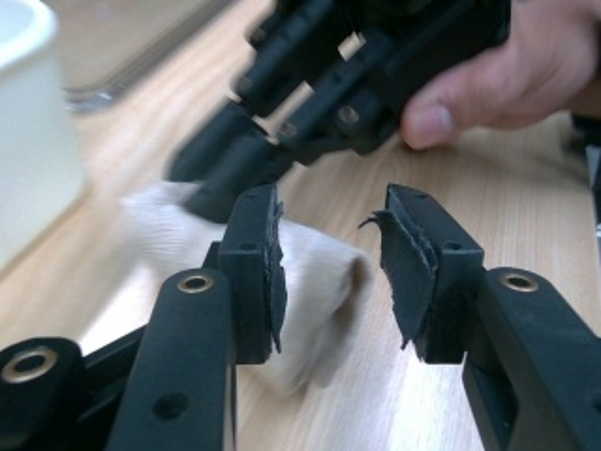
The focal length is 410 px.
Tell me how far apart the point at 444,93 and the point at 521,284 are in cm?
8.0

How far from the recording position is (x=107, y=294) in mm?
160

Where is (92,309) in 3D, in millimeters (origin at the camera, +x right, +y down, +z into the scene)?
(-79, 32, 155)

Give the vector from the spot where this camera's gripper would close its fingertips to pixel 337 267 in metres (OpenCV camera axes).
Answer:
(0.001, 0.011, 0.016)

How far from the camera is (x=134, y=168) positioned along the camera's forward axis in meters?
0.202

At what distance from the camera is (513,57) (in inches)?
5.20

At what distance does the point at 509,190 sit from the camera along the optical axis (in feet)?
0.755

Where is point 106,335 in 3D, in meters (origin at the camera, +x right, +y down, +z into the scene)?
(-0.071, 0.040, 0.150)

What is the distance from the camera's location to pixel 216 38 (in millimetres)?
289

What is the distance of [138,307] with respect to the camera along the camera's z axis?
0.158 meters

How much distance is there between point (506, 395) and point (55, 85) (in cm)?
16.2

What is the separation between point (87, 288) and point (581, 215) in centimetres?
25.2

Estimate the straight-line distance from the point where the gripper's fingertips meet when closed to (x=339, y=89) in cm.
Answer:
5.0

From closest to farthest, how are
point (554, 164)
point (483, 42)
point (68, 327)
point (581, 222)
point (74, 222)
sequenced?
point (483, 42)
point (68, 327)
point (74, 222)
point (581, 222)
point (554, 164)

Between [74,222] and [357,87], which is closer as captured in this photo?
[357,87]

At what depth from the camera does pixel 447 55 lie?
127mm

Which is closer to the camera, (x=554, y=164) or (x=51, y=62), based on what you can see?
(x=51, y=62)

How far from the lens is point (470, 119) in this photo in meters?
0.136

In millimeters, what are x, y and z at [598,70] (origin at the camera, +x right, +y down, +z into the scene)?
(117, -61, 158)

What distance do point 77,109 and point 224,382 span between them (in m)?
0.221

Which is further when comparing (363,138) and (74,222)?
(74,222)

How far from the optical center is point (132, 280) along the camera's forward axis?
0.165 m

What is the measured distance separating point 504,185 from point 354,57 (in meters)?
0.144

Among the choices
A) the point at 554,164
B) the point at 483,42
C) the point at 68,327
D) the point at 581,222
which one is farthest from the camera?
the point at 554,164

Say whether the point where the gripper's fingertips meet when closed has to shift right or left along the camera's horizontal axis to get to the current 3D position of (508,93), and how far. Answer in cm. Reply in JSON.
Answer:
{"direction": "right", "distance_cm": 5.9}

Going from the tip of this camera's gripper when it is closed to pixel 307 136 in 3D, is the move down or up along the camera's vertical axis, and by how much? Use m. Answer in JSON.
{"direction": "up", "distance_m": 0.032}
